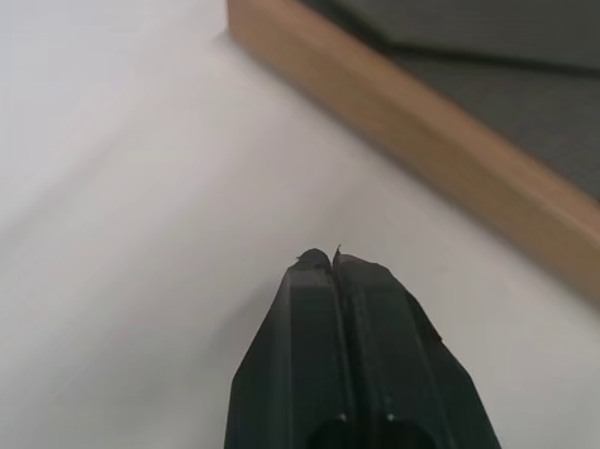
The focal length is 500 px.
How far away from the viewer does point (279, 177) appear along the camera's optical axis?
135mm

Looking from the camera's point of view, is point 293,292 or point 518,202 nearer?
point 293,292

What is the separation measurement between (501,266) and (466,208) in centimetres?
1.8

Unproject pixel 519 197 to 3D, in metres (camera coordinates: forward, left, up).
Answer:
(0.121, -0.053, 0.006)

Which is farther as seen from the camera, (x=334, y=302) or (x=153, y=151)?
(x=153, y=151)

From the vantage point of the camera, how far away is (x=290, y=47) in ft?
0.452

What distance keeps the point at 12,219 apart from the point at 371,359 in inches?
3.98

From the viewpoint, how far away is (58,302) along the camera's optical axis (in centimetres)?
11.3

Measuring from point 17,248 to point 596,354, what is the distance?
0.473 feet

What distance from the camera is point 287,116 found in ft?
0.473

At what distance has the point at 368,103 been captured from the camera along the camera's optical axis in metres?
0.132

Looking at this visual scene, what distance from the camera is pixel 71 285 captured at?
115 millimetres

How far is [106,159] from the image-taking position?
5.14 inches

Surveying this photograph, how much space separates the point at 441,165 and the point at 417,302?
0.063 meters

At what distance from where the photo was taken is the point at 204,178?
0.132 metres

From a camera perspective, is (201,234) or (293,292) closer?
(293,292)

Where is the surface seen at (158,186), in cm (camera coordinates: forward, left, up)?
(12.9, 3.7, 1.0)

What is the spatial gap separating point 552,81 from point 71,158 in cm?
12.9

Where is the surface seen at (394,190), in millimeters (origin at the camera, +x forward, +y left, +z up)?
(137, -26, 9)

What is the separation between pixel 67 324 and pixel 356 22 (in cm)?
10.4

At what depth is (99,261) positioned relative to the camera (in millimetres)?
118
